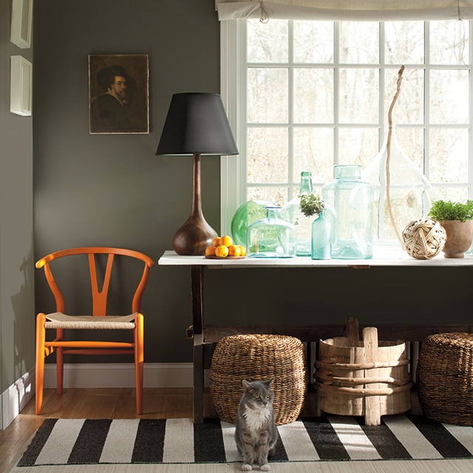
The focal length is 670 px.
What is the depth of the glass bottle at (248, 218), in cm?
387.1
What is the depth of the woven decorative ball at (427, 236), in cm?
344.5
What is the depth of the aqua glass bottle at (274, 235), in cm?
359.2
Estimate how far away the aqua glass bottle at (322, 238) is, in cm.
347.5
